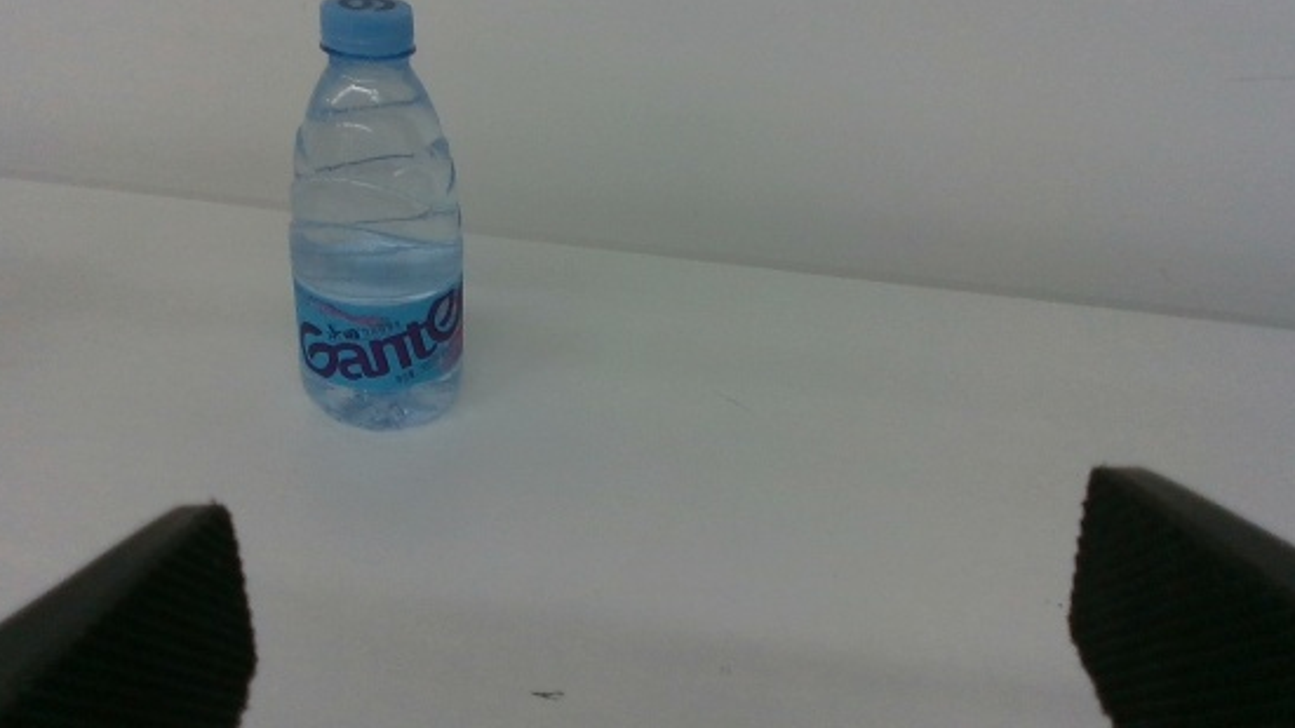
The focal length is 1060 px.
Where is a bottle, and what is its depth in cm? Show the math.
Pixel: (374, 231)
Edge pixels: (292, 212), (459, 212)
Span in pixels = 459 − 292 = 167 px
Actual span ≈ 6.1 cm
Distance = focal length × actual span ÷ span in pixels = 1060 × 6.1 ÷ 167 = 38.7 cm
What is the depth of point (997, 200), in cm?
62.3
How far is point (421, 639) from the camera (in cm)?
34.0
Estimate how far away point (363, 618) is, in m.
0.346
